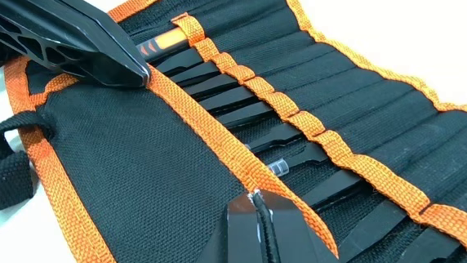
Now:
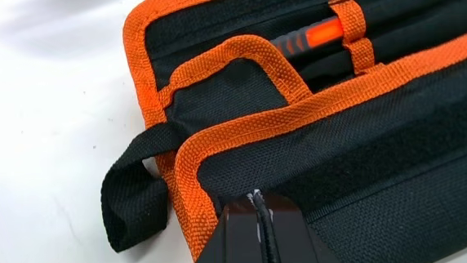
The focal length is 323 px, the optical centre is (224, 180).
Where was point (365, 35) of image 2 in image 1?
[205, 36]
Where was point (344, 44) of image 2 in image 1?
[190, 44]
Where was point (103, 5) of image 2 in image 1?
out of view
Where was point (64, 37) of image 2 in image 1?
out of view
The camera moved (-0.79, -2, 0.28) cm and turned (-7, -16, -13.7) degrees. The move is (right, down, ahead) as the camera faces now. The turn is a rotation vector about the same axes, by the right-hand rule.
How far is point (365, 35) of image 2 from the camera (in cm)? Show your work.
Same point in image 1: (205, 36)
Lens distortion: small
With the camera's turn undone = (205, 36) rotated by (7, 16, 13.7) degrees = (342, -10)
Disparity in y = -10 − 35 = -45 px
Pixels from centre = -10 − 180 = -190 px
Depth = (focal length × move down − pixels from centre × move ahead) / disparity = (323 × (-2) − (-190) × 0.28) / (-45) = (-646 − (-53.2)) / (-45) = -592.8 / (-45) = 13.2 cm
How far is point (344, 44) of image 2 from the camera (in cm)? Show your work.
Same point in image 1: (190, 44)
Lens distortion: small
With the camera's turn undone = (190, 44) rotated by (7, 16, 13.7) degrees = (322, -3)
Disparity in y = -3 − 44 = -47 px
Pixels from centre = -3 − 180 = -183 px
Depth = (focal length × move down − pixels from centre × move ahead) / disparity = (323 × (-2) − (-183) × 0.28) / (-47) = (-646 − (-51.24)) / (-47) = -594.76 / (-47) = 12.7 cm
